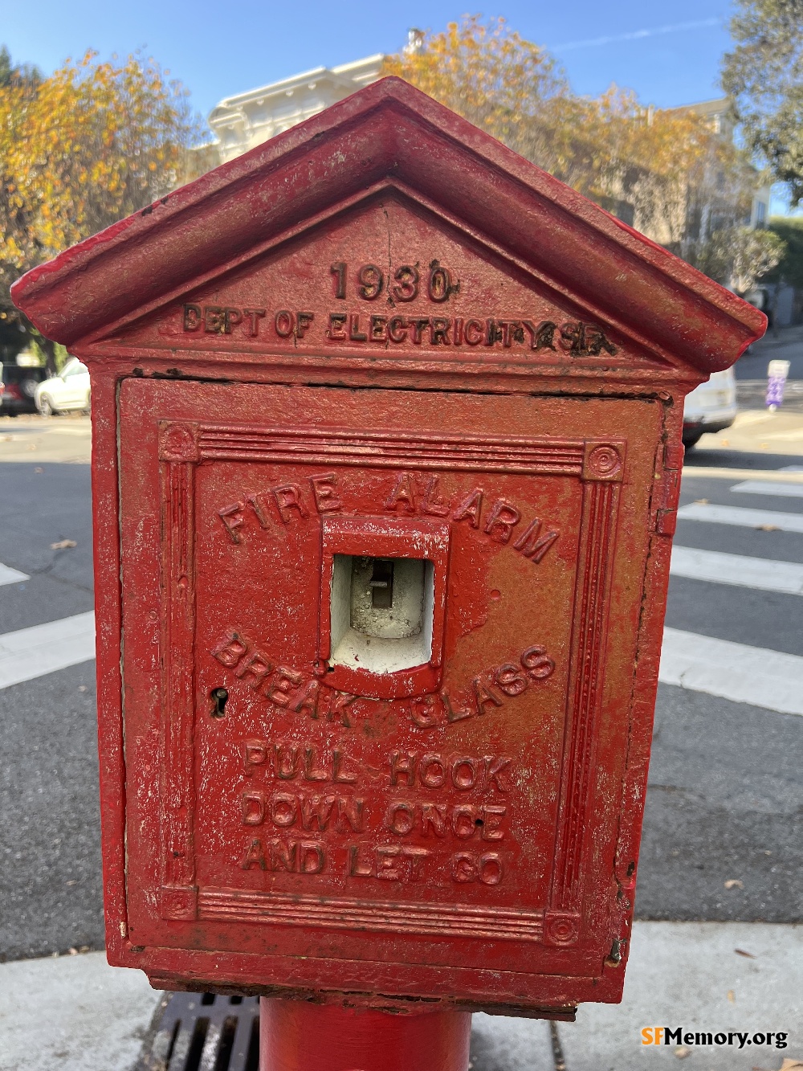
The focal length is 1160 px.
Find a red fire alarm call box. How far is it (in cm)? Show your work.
Position in the image: (381, 560)
Opposite edges: (374, 1003), (387, 84)
Span in pixels = sqrt((387 - 374)^2 + (1003 - 84)^2) = 919 px
Actual span ≈ 43.3 cm
Distance from the camera = focal length * actual span / span in pixels = 1160 * 43.3 / 919 = 54.7 cm
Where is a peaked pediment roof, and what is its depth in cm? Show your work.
Position in the image: (413, 164)
Opposite edges: (22, 276), (761, 314)
Span in pixels = sqrt((761 - 22)^2 + (314 - 276)^2) = 740 px
Actual span ≈ 33.7 cm
Distance from the camera = focal length * actual span / span in pixels = 1160 * 33.7 / 740 = 52.8 cm
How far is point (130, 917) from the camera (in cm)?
56.8
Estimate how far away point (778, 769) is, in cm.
85.4
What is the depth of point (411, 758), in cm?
55.6
